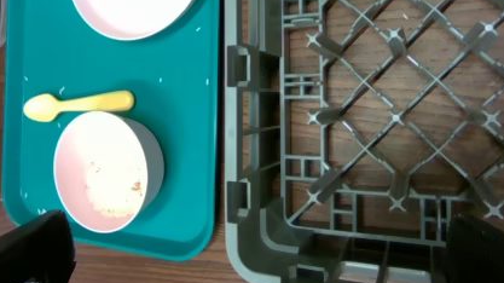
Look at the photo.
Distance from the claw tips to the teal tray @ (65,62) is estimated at 17.5 inches.
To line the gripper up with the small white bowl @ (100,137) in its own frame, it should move 6.5 inches to the left and 5.7 inches down.
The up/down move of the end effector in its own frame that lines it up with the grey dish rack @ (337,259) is 6.3 inches down.
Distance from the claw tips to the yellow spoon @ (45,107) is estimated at 17.4 inches.
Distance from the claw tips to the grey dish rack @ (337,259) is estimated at 8.6 inches.
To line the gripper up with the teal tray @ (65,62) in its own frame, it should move 9.1 inches to the left and 3.7 inches down.
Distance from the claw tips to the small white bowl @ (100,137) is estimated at 14.0 inches.
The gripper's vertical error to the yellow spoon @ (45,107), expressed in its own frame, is 5.5 inches down.
